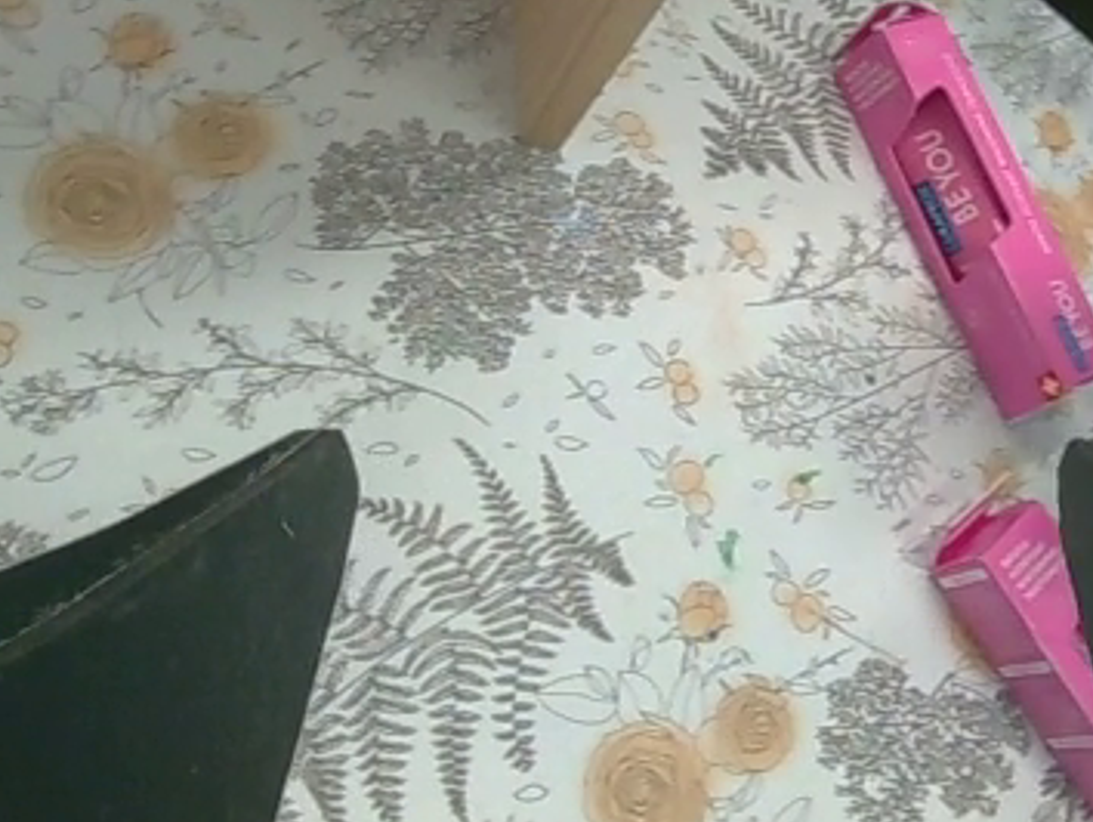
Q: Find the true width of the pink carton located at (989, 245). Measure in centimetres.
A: I'd put it at 4.8 cm.
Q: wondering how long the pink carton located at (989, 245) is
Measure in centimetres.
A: I make the pink carton located at (989, 245) about 16.3 cm.
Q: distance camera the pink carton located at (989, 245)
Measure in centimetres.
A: It's 45.5 cm away.
